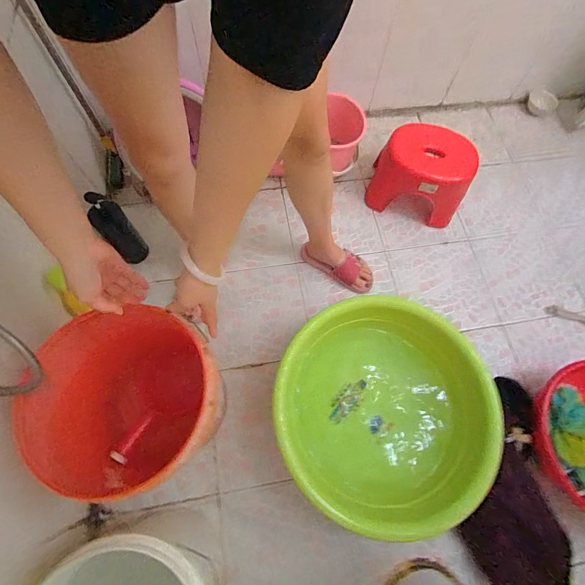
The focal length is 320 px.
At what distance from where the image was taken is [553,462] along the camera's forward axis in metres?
0.743

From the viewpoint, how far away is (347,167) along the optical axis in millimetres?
1075

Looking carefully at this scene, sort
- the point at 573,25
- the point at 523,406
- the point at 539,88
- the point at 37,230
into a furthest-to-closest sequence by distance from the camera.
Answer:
the point at 539,88, the point at 573,25, the point at 523,406, the point at 37,230

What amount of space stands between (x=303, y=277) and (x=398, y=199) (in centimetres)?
42.9

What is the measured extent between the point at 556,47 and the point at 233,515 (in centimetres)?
178.2

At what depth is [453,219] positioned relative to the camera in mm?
1097

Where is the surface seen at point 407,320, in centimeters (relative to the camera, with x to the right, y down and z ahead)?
(30.8, 7.6, 86.9)

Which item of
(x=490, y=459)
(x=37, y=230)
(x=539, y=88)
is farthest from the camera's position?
(x=539, y=88)

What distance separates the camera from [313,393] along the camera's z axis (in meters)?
0.858

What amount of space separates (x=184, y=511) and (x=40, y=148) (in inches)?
30.74

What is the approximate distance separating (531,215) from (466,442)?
33.42 inches

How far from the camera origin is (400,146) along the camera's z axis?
993mm

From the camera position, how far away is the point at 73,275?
1.370 feet

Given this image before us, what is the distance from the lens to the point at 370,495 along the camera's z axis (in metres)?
0.706

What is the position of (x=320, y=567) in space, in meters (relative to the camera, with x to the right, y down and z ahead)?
(0.063, 0.625, 0.732)

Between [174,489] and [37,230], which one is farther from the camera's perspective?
[174,489]

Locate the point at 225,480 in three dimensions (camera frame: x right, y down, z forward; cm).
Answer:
(-16.3, 45.5, 78.0)

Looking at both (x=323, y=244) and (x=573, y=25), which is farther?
(x=573, y=25)

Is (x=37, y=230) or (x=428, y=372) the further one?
(x=428, y=372)

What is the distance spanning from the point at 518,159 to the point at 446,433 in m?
1.102

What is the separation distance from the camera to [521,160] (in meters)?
1.243

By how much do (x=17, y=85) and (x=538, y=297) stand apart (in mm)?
1254

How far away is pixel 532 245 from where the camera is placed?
1062 millimetres
